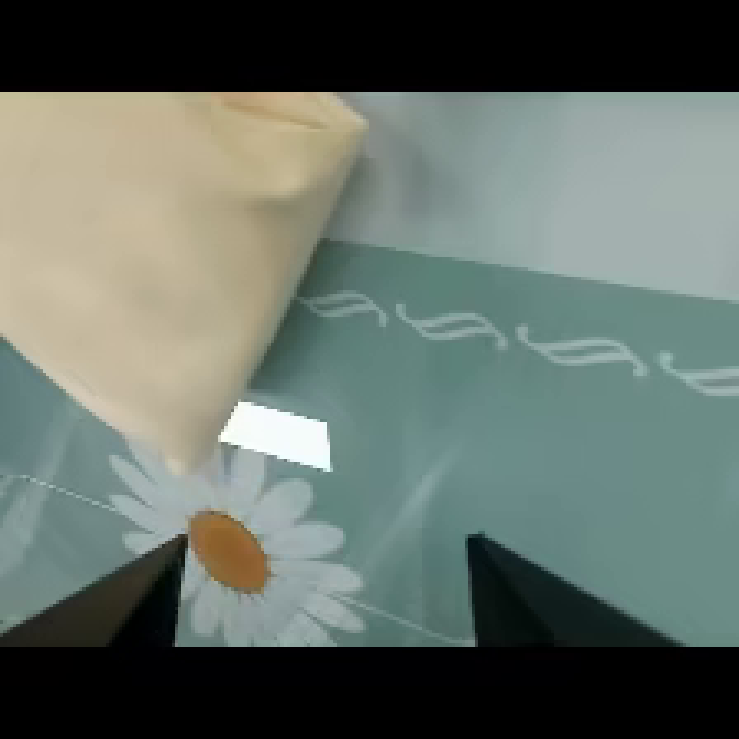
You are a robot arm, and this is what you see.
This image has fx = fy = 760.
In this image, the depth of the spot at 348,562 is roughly 27.5 cm.
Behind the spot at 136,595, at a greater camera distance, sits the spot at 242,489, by 12.9 cm.
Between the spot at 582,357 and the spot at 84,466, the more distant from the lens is the spot at 84,466.
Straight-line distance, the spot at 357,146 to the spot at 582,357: 7.9 cm.
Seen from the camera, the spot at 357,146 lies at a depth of 18.9 cm.
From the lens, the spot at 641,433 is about 19.7 cm away.
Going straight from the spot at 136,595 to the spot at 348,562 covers 13.0 cm.
